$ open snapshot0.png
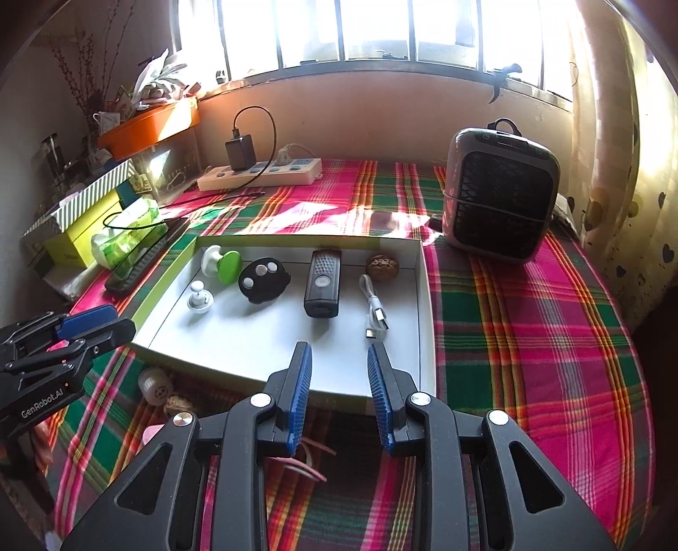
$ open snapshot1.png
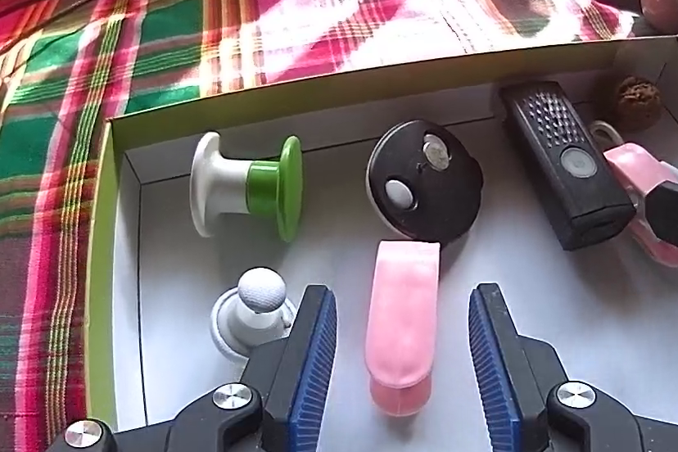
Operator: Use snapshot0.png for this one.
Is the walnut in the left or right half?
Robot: left
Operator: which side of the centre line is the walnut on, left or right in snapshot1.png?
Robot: right
